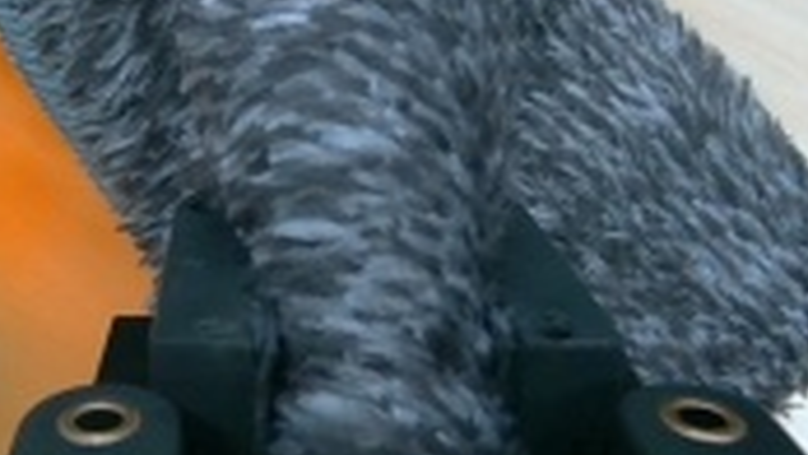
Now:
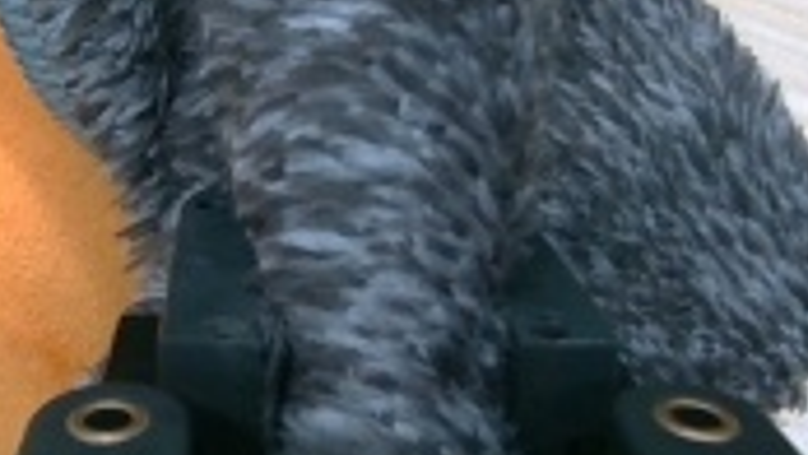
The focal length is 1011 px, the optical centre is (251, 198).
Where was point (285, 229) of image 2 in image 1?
moved
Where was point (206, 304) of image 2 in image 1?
on the gripper
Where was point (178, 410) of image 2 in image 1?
on the gripper
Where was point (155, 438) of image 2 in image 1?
on the gripper
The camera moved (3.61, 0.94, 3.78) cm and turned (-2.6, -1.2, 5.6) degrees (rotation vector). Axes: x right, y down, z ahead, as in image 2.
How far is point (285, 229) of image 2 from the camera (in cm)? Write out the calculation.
In image 1: it moved, so can't triangulate
Estimated depth ≈ 8.0 cm
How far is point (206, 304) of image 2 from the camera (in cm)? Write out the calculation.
In image 1: it moves with the camera, so can't triangulate
Estimated depth ≈ 8.0 cm
